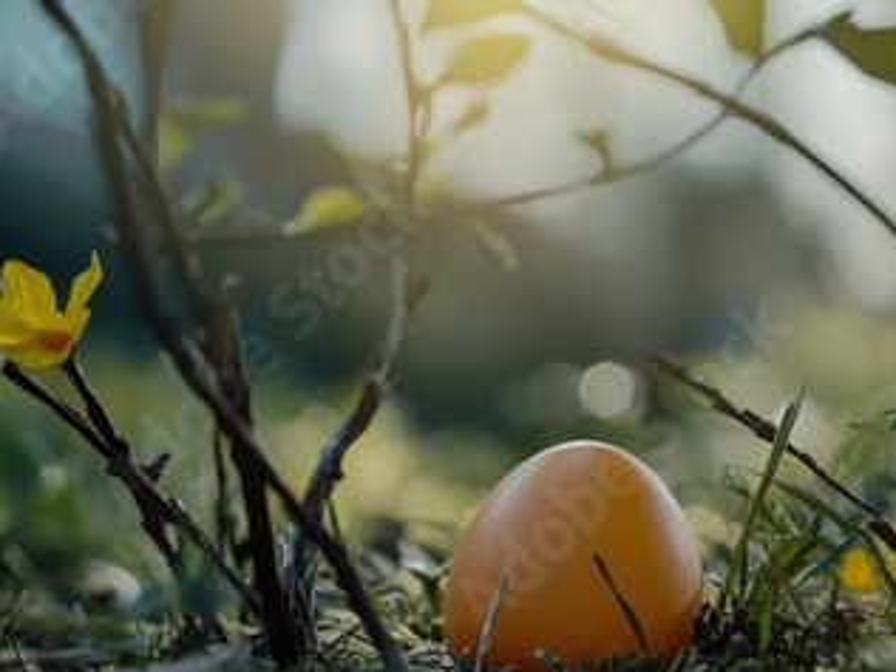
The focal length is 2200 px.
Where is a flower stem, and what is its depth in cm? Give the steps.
Location: (140, 489)
Edges: (4, 364), (259, 611)
Apparent size = √((259 - 4)² + (611 - 364)²) = 355 px
Physical size ≈ 6.2 cm
Depth = focal length · physical size / apparent size = 2200 · 6.2 / 355 = 38.4 cm
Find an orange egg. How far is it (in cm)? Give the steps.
Location: (568, 568)
Edges: (446, 616), (687, 523)
Apparent size = √((687 - 446)² + (616 - 523)²) = 258 px
Physical size ≈ 4.7 cm
Depth = focal length · physical size / apparent size = 2200 · 4.7 / 258 = 40.1 cm
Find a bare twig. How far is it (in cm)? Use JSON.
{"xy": [803, 457], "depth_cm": 40.6}
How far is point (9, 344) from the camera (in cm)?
36.7
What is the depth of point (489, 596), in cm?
40.0
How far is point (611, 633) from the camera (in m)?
0.397
